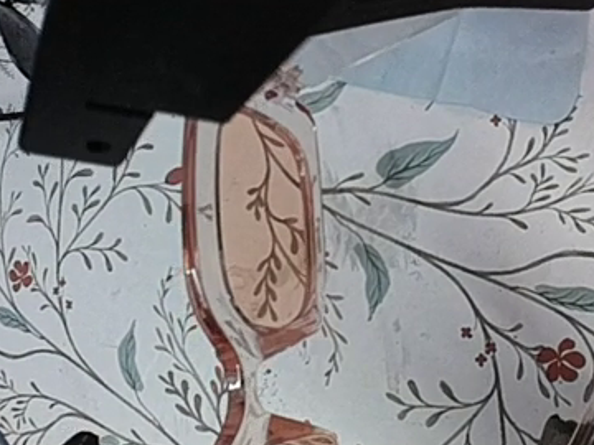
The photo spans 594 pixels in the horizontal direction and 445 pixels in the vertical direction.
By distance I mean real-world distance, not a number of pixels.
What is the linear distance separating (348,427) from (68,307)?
0.133 metres

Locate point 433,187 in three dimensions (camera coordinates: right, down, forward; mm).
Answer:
(48, -12, 196)

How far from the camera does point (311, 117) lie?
0.216 meters

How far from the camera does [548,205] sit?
18.1 cm

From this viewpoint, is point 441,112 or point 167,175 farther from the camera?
point 167,175

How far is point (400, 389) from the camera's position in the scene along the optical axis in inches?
7.25

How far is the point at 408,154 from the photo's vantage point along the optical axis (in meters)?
0.201

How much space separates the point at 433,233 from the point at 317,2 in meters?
0.159

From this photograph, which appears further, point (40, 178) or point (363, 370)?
point (40, 178)

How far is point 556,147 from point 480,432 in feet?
0.335

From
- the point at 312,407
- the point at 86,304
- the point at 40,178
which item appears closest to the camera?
the point at 312,407

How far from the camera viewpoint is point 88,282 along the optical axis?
0.769ft

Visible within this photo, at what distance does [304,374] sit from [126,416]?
0.079 meters

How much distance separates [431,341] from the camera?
18.4cm

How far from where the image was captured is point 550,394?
0.167 meters

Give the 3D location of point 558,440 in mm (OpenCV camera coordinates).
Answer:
(48, 42, 92)

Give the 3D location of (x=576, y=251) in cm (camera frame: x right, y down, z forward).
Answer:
(9.4, 1.1, 17.4)

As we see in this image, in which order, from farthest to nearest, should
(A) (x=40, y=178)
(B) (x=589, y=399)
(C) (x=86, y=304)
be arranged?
(A) (x=40, y=178), (C) (x=86, y=304), (B) (x=589, y=399)

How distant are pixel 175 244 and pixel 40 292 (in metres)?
0.076

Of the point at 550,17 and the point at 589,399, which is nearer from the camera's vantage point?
the point at 589,399

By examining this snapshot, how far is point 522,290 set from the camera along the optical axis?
178mm

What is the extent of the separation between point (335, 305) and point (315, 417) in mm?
41

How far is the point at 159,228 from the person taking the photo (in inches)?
8.98
